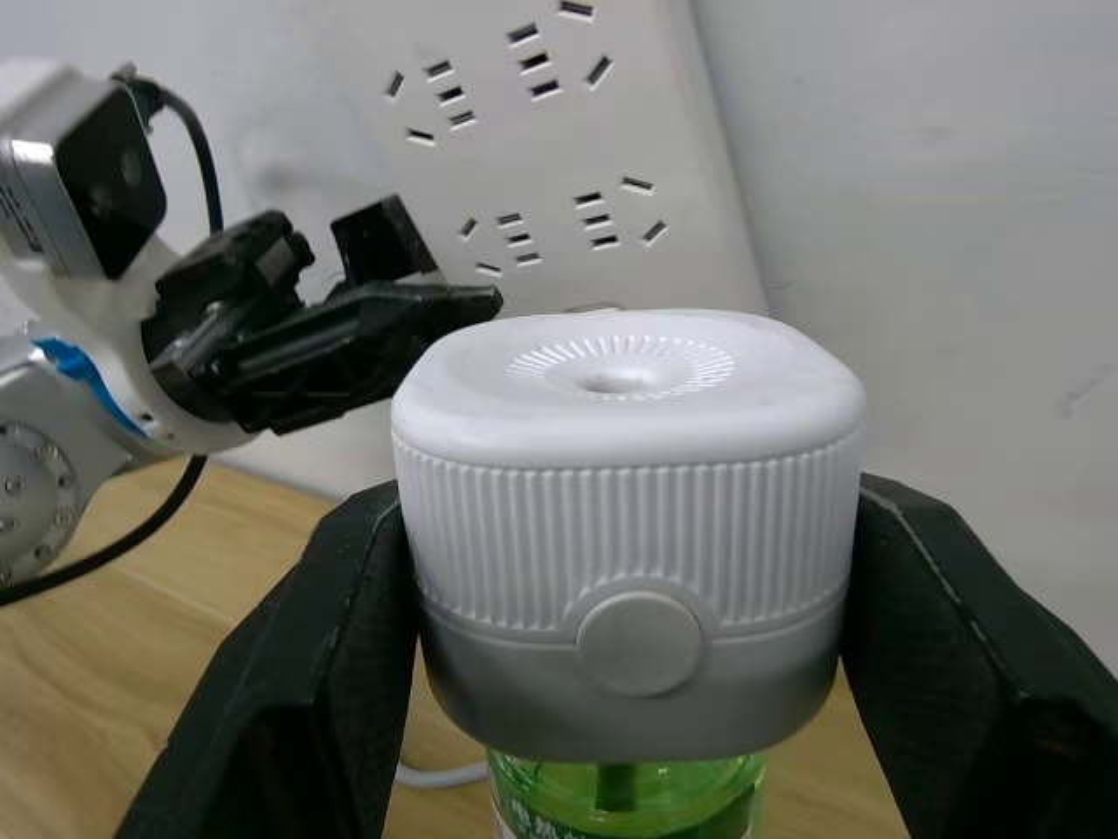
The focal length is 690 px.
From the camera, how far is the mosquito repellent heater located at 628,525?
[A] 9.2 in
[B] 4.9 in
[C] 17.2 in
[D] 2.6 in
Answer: D
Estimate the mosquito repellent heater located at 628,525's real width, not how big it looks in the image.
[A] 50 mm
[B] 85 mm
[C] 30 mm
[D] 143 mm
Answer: A
